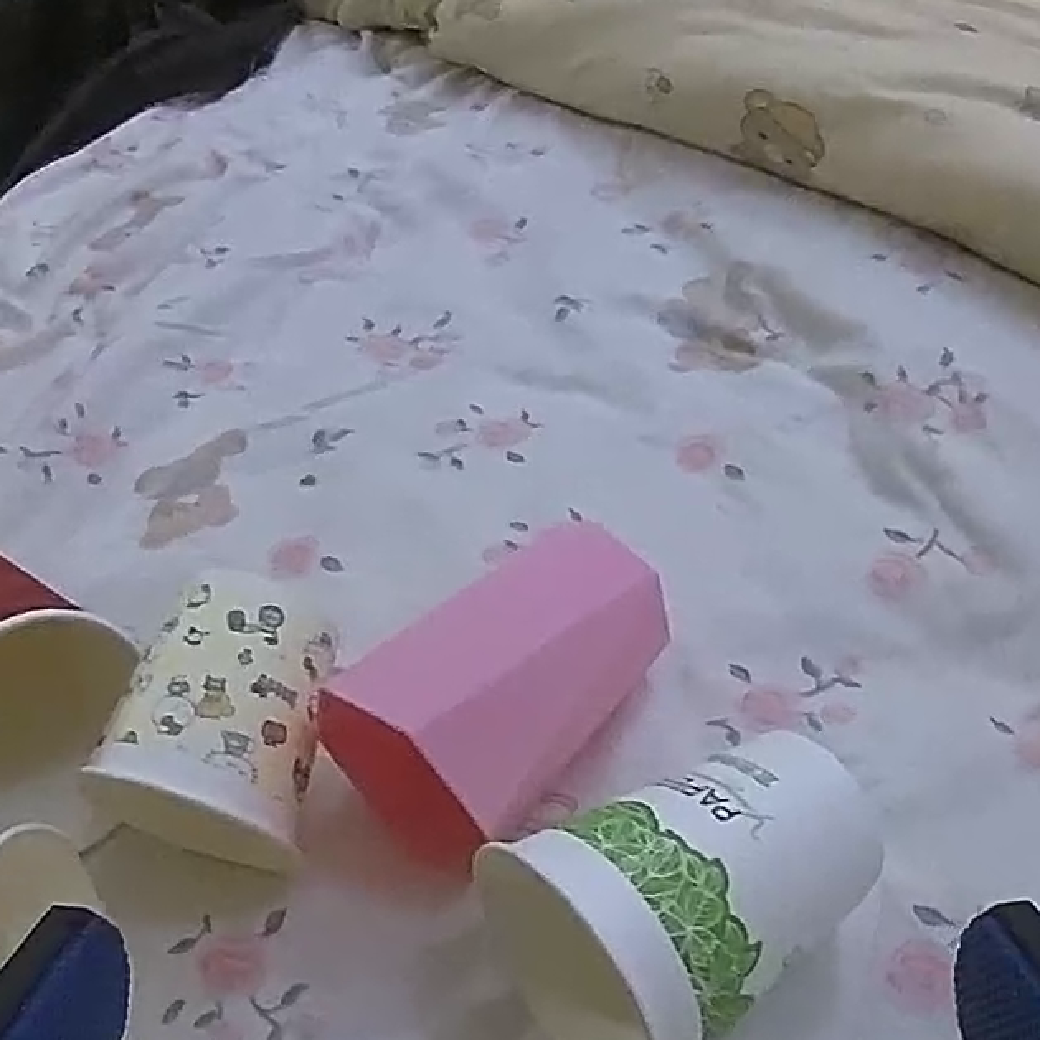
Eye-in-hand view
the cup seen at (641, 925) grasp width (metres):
0.056
